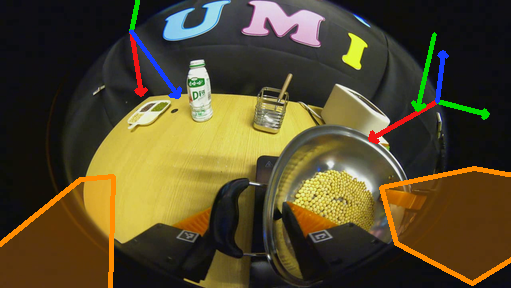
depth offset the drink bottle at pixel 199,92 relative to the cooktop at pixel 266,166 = 8.1 centimetres
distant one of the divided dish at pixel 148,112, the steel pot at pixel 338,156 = the divided dish
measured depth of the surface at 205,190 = 20.7 centimetres
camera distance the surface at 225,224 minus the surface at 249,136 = -23.8 centimetres
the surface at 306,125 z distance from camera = 38.1 centimetres
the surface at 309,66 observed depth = 42.9 centimetres
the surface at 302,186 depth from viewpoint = 17.0 centimetres
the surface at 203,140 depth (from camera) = 30.0 centimetres
